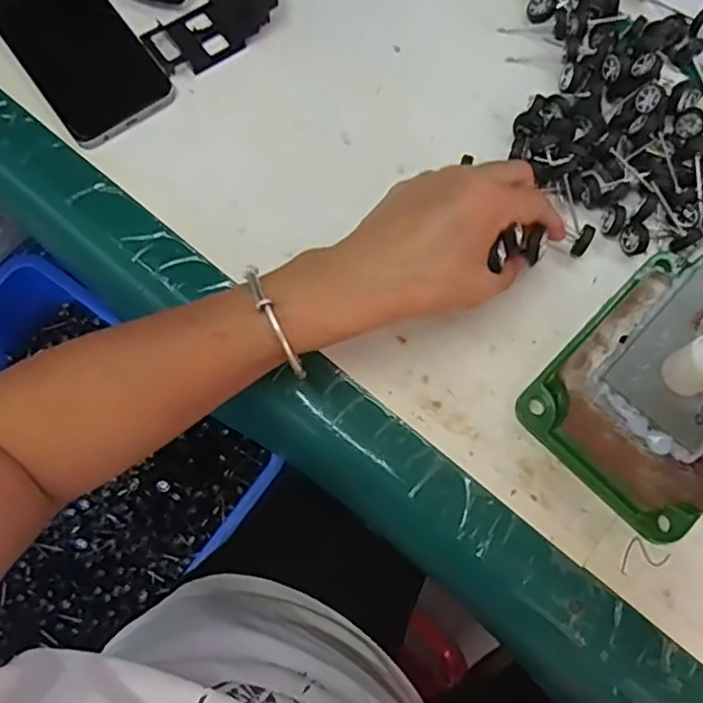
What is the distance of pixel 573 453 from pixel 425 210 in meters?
0.158

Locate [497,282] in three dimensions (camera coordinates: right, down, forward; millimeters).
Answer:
(82, -38, 349)

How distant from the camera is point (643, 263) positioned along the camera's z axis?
39.8cm

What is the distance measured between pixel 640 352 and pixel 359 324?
15.7 centimetres

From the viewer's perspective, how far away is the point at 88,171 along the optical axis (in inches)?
16.48

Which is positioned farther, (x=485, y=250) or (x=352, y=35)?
(x=352, y=35)

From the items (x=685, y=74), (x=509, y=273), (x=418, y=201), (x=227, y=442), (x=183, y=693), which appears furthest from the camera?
(x=227, y=442)

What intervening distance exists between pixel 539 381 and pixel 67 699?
28.0cm

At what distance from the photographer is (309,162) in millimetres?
424

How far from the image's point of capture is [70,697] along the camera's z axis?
216 millimetres

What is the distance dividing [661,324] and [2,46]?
468 millimetres

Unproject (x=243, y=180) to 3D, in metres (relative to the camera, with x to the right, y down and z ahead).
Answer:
(-0.071, -0.112, 0.421)

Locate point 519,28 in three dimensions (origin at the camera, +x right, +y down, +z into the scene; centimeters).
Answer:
(11.9, -22.8, 45.2)

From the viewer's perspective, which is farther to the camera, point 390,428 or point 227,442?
point 227,442

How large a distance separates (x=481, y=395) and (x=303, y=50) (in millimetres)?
270

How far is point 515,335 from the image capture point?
386 millimetres

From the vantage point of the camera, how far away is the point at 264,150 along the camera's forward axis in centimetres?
42.8

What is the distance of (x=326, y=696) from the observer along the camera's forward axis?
37.2cm

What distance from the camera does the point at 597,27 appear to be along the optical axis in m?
0.437

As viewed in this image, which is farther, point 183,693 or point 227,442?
point 227,442

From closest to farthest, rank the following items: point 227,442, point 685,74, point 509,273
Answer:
point 509,273
point 685,74
point 227,442

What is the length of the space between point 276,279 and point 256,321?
2.8 centimetres

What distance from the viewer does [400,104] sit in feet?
1.438
